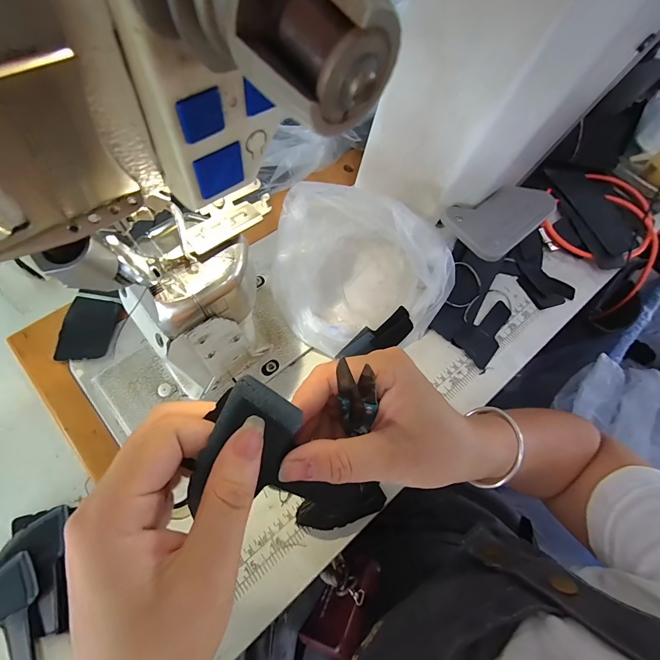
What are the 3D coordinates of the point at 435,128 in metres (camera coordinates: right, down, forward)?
(0.090, -0.171, 0.283)

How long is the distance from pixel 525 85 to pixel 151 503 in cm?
31.3

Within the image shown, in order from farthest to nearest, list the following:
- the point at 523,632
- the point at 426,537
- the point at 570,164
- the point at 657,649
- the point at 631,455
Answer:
the point at 570,164 → the point at 426,537 → the point at 631,455 → the point at 523,632 → the point at 657,649

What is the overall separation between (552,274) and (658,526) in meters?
0.287

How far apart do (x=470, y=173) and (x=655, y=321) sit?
756 mm

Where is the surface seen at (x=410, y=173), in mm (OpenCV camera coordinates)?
(80, -154, 329)

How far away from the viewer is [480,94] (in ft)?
0.794

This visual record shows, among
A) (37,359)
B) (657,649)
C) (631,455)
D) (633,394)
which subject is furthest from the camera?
(633,394)

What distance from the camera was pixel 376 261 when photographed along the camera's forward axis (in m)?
0.394

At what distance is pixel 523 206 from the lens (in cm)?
33.3

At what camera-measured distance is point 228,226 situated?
177 mm

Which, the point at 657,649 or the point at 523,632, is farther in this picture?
the point at 523,632

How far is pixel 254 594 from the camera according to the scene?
0.270 metres

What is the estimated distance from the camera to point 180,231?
160 millimetres

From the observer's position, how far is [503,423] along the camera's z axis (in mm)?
239

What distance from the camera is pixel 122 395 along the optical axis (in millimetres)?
305

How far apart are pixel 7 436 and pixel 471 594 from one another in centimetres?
41.6

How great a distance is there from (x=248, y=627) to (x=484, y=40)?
1.508ft

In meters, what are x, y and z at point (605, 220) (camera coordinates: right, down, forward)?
(0.348, -0.138, 0.420)

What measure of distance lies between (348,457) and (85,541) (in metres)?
0.101

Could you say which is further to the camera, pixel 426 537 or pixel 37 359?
pixel 426 537

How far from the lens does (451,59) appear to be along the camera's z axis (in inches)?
9.58

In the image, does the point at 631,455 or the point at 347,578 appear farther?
the point at 347,578
